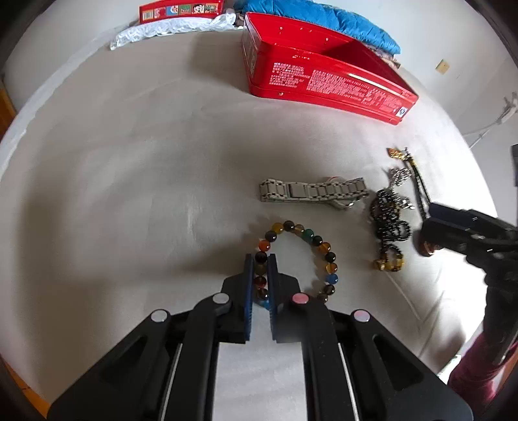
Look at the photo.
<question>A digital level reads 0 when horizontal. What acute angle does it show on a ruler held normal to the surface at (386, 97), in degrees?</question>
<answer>1°</answer>
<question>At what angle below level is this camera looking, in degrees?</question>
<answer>65°</answer>
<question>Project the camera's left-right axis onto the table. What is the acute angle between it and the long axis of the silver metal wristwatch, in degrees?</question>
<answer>10°</answer>
